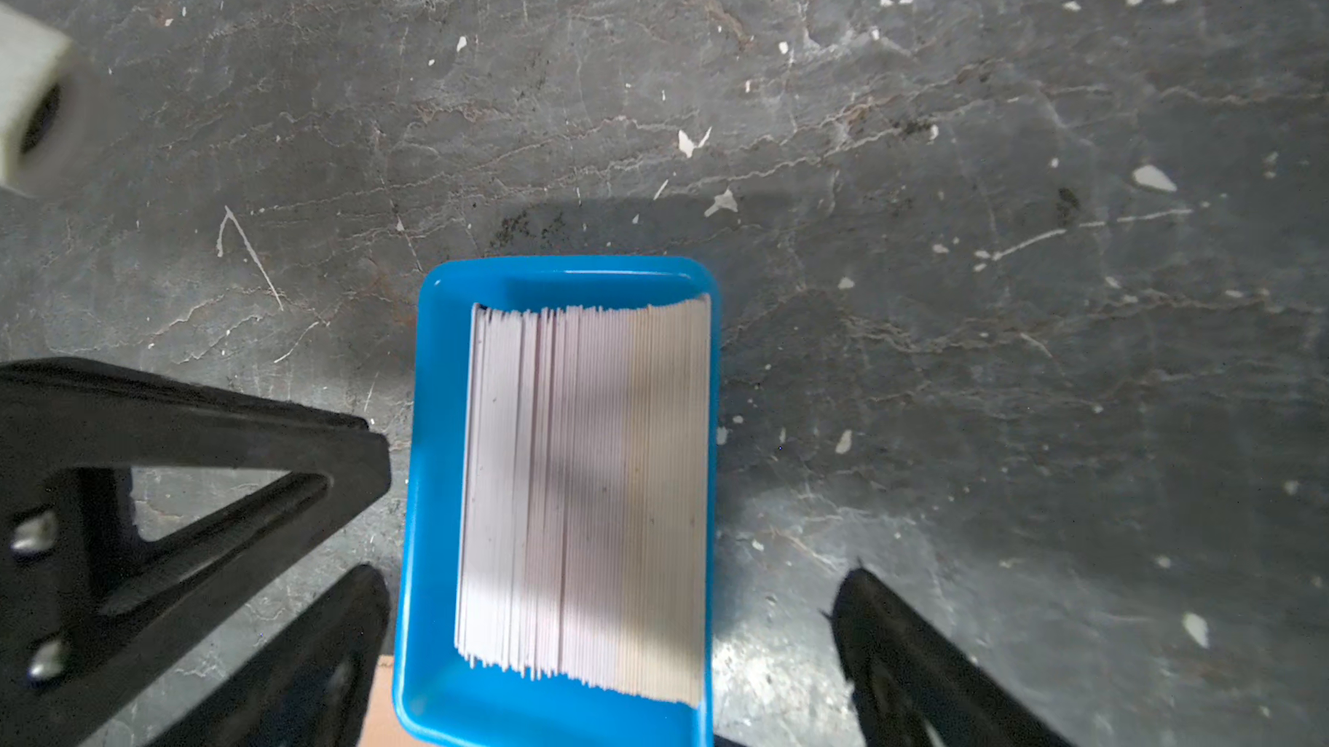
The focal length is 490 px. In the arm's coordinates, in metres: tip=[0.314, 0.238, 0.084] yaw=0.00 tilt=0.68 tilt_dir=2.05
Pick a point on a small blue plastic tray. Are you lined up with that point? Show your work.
Small blue plastic tray: at (465, 705)
Going straight down, the gripper lands at: (650, 556)
Error right in the picture: about -0.057 m
Error up in the picture: about -0.048 m
Picture right, in the arm's axes = (cos(yaw), sin(yaw)) = (cos(0.00), sin(0.00)) = (1.000, 0.000)
Picture up, in the arm's axes = (-sin(yaw), cos(yaw)) = (0.000, 1.000)
Move = error right * picture right + error up * picture up = -0.057 * (1.000, 0.000) + (-0.048) * (0.000, 1.000) = (-0.057, -0.048) m
Goal = tip + move = (0.314, 0.238) + (-0.057, -0.048) = (0.257, 0.190) m
Length of the move = sqrt((-0.057)^2 + (-0.048)^2) = 0.075 m
Lined up (within 0.02 m)? 0.075 >= 0.02, so no
